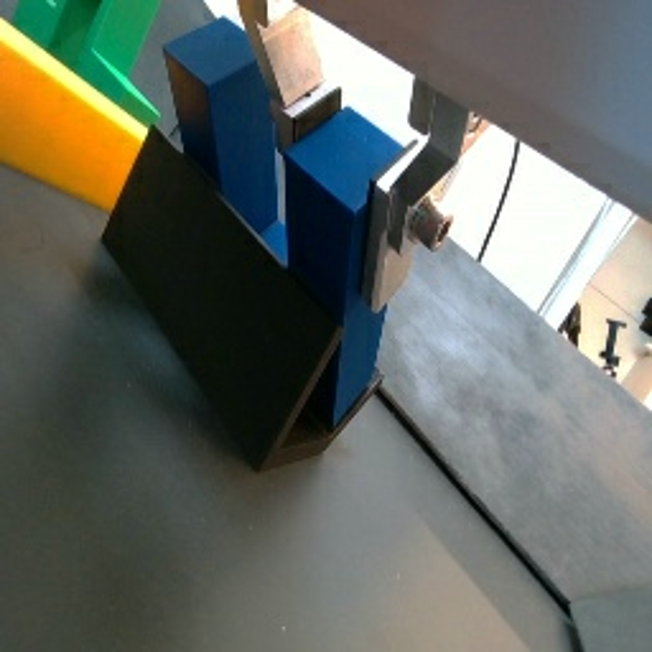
Operator: Point (413, 309) — depth?
Robot: 414mm
Operator: Point (602, 510) — depth?
Robot: 328mm
Operator: Point (171, 108) — depth?
Robot: 515mm
